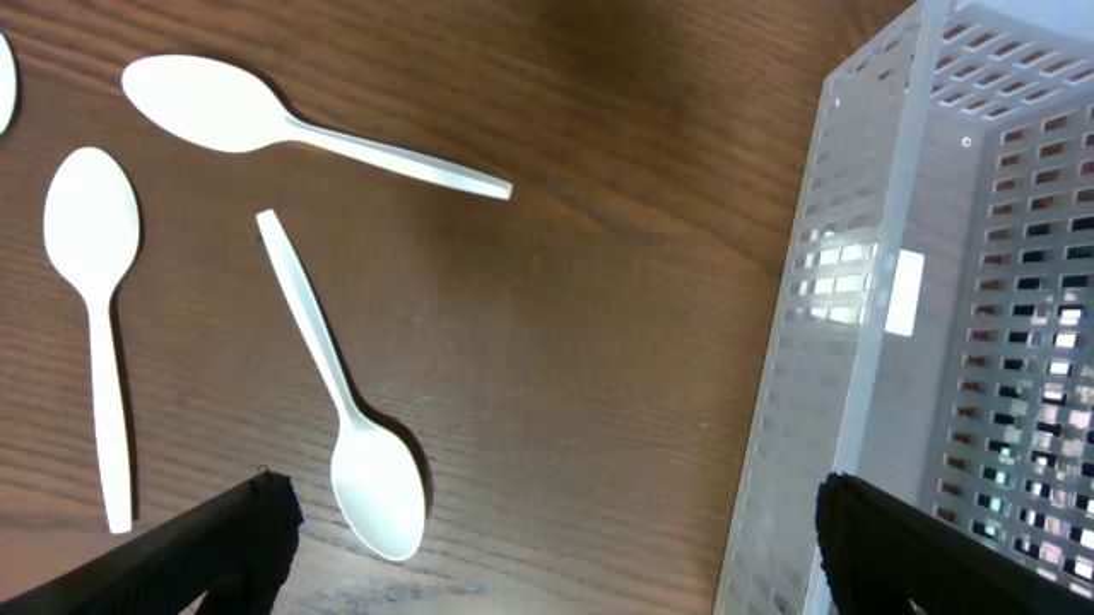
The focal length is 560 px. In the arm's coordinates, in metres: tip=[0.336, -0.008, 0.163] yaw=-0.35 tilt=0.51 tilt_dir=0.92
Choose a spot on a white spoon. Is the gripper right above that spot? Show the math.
White spoon: pixel (93, 216)
Spot straight below the gripper: (487, 389)
Gap right in the image ≈ -0.176 m
Gap up in the image ≈ 0.079 m
Image right, in the arm's axes = (cos(yaw), sin(yaw)) = (cos(-0.35), sin(-0.35)) = (0.939, -0.343)
Image up, in the arm's axes = (-sin(yaw), cos(yaw)) = (0.343, 0.939)
Move = gap right * image right + gap up * image up = -0.176 * (0.939, -0.343) + 0.079 * (0.343, 0.939) = (-0.138, 0.135) m
Goal = tip + move = (0.336, -0.008) + (-0.138, 0.135) = (0.198, 0.127) m
Length of the move = sqrt((-0.138)^2 + 0.135^2) = 0.193 m
Lined up (within 0.02 m)? 0.193 >= 0.02, so no
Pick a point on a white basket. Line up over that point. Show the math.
White basket: pixel (929, 381)
Spot straight below the gripper: (487, 389)
Gap right in the image ≈ 0.238 m
Gap up in the image ≈ 0.003 m
Image right, in the arm's axes = (cos(yaw), sin(yaw)) = (cos(-0.35), sin(-0.35)) = (0.939, -0.343)
Image up, in the arm's axes = (-sin(yaw), cos(yaw)) = (0.343, 0.939)
Move = gap right * image right + gap up * image up = 0.238 * (0.939, -0.343) + 0.003 * (0.343, 0.939) = (0.225, -0.079) m
Goal = tip + move = (0.336, -0.008) + (0.225, -0.079) = (0.561, -0.087) m
Length of the move = sqrt(0.225^2 + (-0.079)^2) = 0.238 m
Lined up before moving (within 0.02 m)? 0.238 >= 0.02, so no
